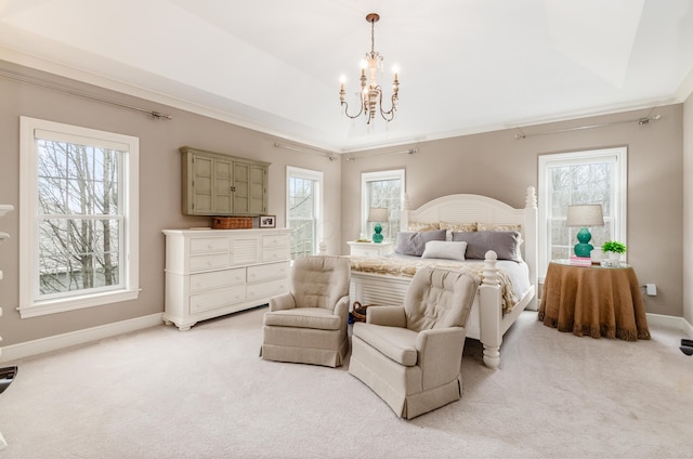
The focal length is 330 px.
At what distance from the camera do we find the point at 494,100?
4156 millimetres

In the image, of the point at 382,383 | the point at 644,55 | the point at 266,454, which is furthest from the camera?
the point at 644,55

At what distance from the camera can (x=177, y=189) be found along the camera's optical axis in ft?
13.3

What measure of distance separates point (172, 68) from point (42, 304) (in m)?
2.57

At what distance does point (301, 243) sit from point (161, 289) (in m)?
2.48

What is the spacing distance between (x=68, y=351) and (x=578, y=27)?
536 centimetres

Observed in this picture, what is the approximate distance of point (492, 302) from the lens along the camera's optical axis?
279 cm

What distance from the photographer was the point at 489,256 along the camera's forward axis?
2.82m

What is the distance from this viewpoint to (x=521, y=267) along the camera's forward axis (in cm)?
411

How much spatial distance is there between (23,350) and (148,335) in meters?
0.98

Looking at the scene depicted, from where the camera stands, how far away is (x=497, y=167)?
496cm

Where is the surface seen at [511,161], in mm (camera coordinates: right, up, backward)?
(2417, 991, -4848)

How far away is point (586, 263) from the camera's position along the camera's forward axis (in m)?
3.77

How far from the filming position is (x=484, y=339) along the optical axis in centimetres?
285

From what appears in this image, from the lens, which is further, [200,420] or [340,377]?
[340,377]

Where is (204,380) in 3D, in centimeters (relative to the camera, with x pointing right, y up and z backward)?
(-111, -118, -259)

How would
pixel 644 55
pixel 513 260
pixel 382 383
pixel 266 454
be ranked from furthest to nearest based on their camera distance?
pixel 513 260 → pixel 644 55 → pixel 382 383 → pixel 266 454

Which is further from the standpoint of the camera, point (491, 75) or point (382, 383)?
point (491, 75)

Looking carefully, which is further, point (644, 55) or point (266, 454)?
point (644, 55)

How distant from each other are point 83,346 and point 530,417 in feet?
12.7

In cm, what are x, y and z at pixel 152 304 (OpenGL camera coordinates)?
(-228, -88, -388)

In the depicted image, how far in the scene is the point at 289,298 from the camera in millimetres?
3242

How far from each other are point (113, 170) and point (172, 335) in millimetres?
1909
